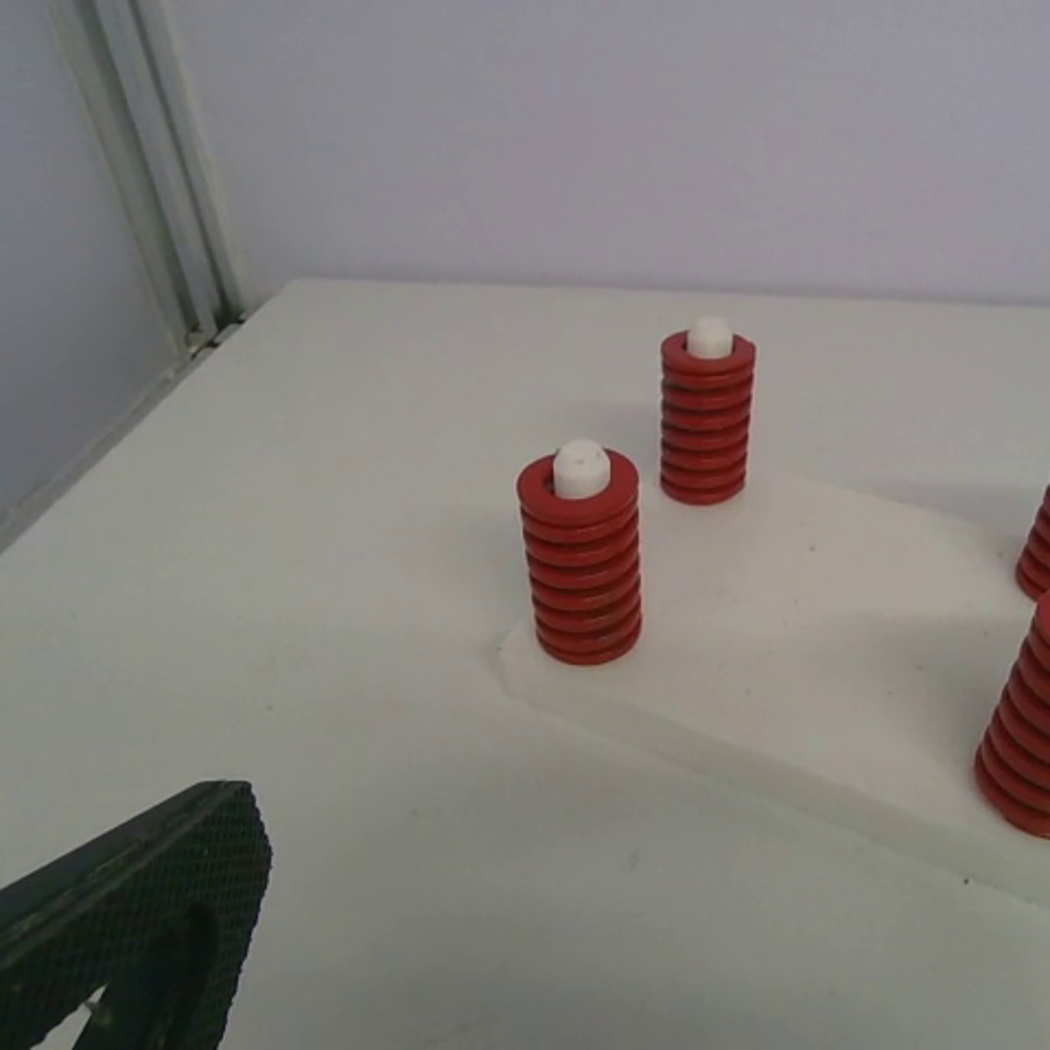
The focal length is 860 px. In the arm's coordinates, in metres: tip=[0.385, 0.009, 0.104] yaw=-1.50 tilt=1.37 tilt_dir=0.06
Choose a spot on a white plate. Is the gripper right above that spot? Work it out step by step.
White plate: at (806, 624)
Going straight down, the gripper lands: below the picture
Gap right in the picture ≈ 0.045 m
Gap up in the picture ≈ 0.124 m
Picture right, in the arm's axes = (cos(yaw), sin(yaw)) = (cos(-1.50), sin(-1.50)) = (0.071, -0.997)
Picture up, in the arm's axes = (-sin(yaw), cos(yaw)) = (0.997, 0.071)
Move = gap right * picture right + gap up * picture up = 0.045 * (0.071, -0.997) + 0.124 * (0.997, 0.071) = (0.127, -0.036) m
Goal = tip + move = (0.385, 0.009) + (0.127, -0.036) = (0.512, -0.027) m
Length of the move = sqrt(0.127^2 + (-0.036)^2) = 0.132 m
Lined up (within 0.02 m)? 0.132 >= 0.02, so no
